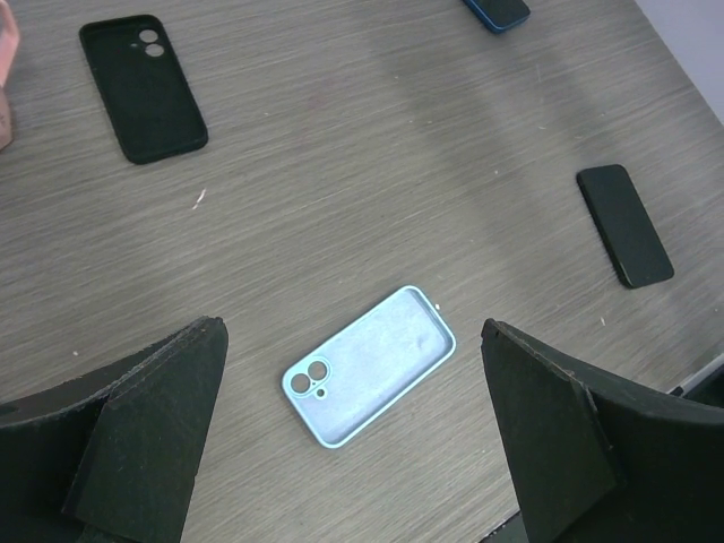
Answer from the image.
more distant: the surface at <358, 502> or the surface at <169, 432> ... the surface at <358, 502>
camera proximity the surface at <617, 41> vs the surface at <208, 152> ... the surface at <208, 152>
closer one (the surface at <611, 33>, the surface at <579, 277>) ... the surface at <579, 277>
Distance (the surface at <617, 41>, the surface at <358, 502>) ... 65.9 centimetres
